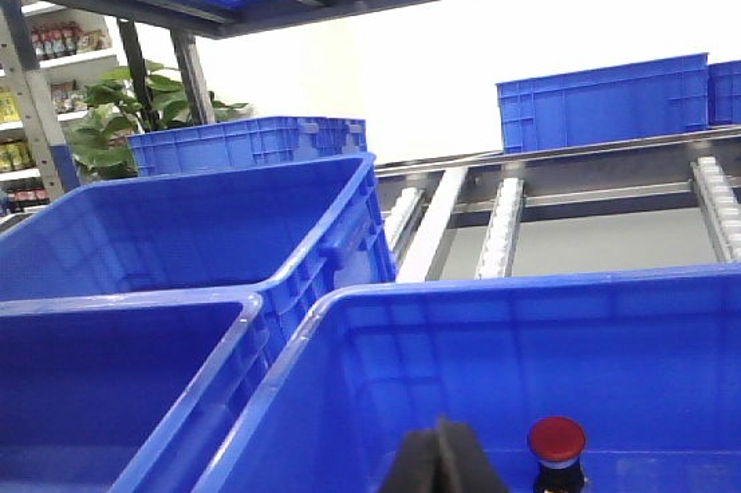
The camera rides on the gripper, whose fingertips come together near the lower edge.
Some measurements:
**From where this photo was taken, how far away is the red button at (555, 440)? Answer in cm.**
43.9 cm

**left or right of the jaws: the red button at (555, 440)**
right

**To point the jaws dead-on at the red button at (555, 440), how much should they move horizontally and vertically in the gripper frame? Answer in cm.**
right by 8.5 cm, down by 17.2 cm

